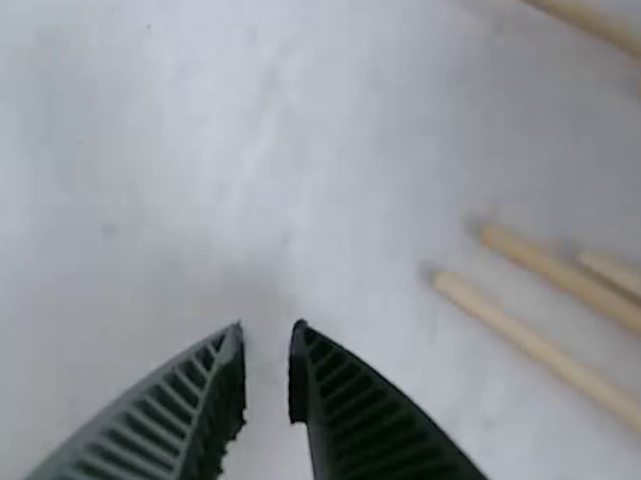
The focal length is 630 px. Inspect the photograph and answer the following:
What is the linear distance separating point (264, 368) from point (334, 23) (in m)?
0.095

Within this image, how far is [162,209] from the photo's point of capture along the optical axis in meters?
0.173

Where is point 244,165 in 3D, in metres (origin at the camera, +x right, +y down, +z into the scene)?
(-0.021, -0.020, 0.171)

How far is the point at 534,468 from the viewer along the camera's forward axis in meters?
0.148

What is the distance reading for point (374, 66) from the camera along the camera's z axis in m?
0.170

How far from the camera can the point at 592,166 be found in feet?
0.514

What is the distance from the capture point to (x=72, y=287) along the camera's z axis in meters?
0.173

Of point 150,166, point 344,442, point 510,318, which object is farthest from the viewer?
point 150,166

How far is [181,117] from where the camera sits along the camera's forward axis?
0.581ft

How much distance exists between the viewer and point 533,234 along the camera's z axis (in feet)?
0.512

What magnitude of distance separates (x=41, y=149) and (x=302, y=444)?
0.112 m

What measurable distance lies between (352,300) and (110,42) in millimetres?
105

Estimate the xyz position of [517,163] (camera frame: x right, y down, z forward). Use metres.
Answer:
(0.048, -0.019, 0.160)

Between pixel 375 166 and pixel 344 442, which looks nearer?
pixel 344 442

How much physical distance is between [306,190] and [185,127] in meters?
0.040

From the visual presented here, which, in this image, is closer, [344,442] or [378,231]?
[344,442]

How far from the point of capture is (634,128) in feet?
0.513

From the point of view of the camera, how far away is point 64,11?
19.0 centimetres

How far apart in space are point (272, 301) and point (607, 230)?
82 millimetres

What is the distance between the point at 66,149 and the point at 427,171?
103mm

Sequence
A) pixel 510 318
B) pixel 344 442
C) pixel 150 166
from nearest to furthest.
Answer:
pixel 344 442
pixel 510 318
pixel 150 166

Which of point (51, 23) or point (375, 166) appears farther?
point (51, 23)

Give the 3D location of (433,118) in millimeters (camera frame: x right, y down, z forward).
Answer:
(29, -31, 165)
